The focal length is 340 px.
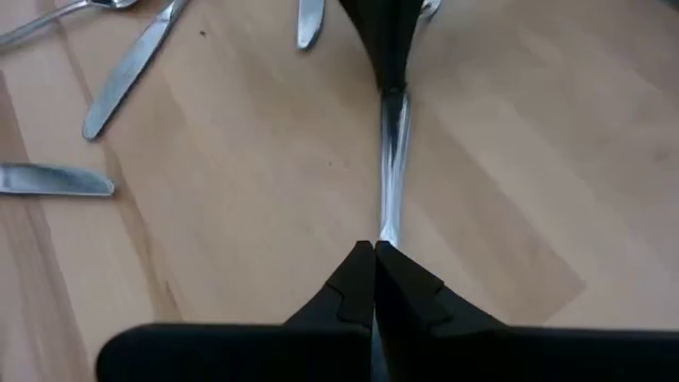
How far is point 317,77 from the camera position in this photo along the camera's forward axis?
0.236 meters

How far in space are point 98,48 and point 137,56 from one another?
34 millimetres

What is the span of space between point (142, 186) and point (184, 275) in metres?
0.063

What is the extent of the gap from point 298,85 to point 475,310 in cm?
20.3

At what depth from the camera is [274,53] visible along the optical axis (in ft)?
0.806

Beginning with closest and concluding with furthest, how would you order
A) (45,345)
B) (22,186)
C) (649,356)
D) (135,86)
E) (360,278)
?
(649,356)
(360,278)
(45,345)
(22,186)
(135,86)

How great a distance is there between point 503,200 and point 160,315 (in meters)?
0.198

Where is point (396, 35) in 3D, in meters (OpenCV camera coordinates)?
(0.032, -0.092, 0.200)

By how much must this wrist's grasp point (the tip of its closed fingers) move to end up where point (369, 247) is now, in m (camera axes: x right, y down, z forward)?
(-0.002, -0.003, -0.010)

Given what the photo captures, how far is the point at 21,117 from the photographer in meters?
0.223

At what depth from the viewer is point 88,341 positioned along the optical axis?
6.69 inches

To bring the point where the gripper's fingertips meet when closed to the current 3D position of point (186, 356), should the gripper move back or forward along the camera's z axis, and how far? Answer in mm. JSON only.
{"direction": "back", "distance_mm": 74}

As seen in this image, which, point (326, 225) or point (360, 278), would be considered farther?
point (326, 225)

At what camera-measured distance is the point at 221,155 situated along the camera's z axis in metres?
0.212

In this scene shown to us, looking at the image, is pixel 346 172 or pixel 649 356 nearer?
pixel 649 356

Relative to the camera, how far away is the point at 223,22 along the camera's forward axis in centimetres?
25.8

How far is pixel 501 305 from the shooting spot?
177 millimetres

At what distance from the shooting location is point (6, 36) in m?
0.250

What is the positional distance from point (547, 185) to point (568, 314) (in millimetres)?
74

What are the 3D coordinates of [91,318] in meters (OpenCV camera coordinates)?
(-0.128, 0.064, 0.174)

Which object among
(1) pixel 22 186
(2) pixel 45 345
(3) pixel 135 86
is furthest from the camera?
(3) pixel 135 86

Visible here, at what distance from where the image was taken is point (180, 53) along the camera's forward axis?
0.245m

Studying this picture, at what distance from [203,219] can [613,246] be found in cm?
23.1

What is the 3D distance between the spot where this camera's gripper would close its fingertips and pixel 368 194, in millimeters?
95

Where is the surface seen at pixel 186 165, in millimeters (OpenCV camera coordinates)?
(-95, -17, 209)

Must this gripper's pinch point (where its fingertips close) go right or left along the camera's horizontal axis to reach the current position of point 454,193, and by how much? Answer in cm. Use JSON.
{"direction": "right", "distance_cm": 5.6}
